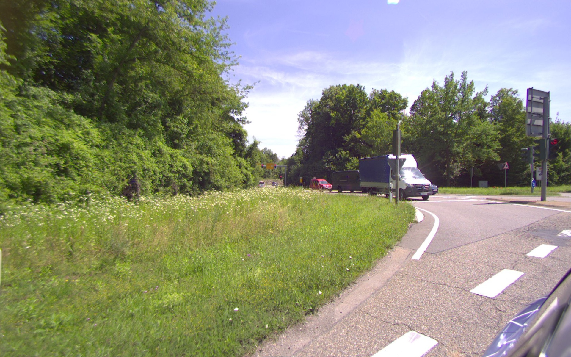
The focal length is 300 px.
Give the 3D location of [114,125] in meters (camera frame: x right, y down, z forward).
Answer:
(-6.56, -1.87, 11.56)

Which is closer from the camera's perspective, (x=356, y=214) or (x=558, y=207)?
(x=356, y=214)

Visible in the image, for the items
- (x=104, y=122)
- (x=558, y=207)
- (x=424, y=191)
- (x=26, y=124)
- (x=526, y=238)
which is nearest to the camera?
(x=526, y=238)

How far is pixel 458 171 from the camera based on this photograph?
4760cm

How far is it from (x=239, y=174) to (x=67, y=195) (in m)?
20.1

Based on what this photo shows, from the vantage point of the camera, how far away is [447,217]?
10541 millimetres

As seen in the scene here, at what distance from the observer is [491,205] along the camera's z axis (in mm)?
14495

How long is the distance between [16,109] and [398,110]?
63772 mm

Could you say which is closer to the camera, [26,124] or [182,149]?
[26,124]

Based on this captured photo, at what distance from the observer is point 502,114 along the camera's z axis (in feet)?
144

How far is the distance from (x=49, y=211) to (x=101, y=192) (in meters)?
1.75

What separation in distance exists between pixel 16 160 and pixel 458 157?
5152 centimetres

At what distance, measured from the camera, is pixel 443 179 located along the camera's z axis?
165ft

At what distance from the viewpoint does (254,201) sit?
10.0 metres

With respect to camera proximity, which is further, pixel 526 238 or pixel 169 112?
pixel 169 112

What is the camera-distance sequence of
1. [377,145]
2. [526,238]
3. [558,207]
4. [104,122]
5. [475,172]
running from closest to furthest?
[526,238], [104,122], [558,207], [475,172], [377,145]

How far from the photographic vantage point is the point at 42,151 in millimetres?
8363

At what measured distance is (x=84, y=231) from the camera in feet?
20.3

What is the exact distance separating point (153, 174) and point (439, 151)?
40.6 m

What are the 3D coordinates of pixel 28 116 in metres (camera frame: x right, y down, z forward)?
(-7.15, -1.60, 8.36)

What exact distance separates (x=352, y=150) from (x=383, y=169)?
134ft

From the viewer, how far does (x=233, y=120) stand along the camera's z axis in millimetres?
25119

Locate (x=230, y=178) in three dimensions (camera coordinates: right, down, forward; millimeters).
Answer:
(-3955, 239, 22975)
